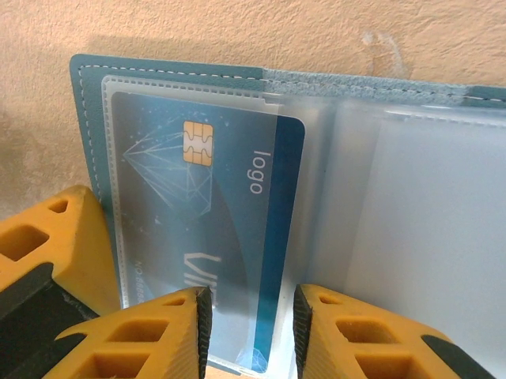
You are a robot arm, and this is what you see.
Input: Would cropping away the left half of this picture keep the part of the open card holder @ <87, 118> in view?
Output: no
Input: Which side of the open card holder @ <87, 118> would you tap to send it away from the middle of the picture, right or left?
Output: right
